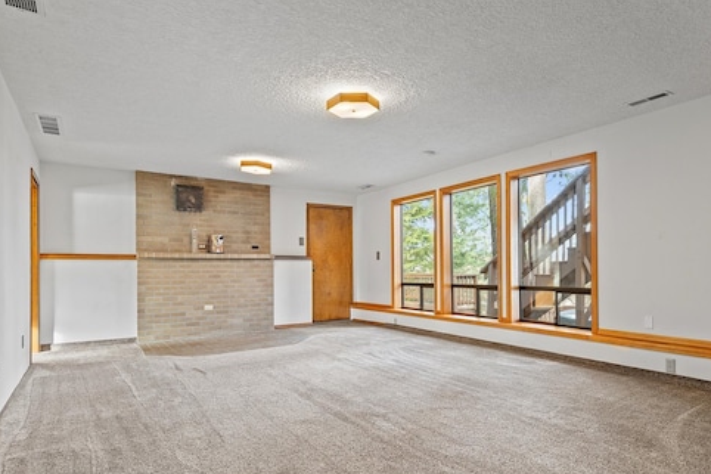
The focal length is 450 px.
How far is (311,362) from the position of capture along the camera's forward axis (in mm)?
5024

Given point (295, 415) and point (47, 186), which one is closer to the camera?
point (295, 415)

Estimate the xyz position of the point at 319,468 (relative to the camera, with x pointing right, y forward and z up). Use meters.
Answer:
(-0.19, 2.32, -1.23)

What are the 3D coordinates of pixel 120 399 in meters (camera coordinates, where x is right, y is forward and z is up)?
(-1.94, 3.82, -1.36)

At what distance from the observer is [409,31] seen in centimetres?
297

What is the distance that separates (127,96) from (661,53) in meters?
4.38

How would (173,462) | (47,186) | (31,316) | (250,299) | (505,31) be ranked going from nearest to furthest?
(173,462), (505,31), (31,316), (47,186), (250,299)

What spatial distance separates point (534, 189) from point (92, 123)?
17.5ft

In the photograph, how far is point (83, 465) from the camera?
2512mm

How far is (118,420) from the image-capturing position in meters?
3.28

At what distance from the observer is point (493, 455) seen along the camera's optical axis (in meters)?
2.39

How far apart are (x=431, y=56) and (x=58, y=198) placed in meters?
5.98

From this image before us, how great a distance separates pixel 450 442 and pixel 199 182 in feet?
21.3

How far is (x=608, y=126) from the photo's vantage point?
472 cm

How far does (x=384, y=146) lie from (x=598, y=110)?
250 cm

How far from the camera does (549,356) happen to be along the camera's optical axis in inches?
199

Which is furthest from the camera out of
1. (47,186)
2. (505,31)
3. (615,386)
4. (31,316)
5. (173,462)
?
(47,186)

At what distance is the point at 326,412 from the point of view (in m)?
3.23

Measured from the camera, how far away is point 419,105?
429 centimetres

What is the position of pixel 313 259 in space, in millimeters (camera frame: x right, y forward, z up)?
(-816, 9042, -459)

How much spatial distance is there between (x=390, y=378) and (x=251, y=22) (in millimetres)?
3138

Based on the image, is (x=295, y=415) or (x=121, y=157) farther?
(x=121, y=157)

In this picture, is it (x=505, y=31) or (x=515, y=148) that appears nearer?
(x=505, y=31)
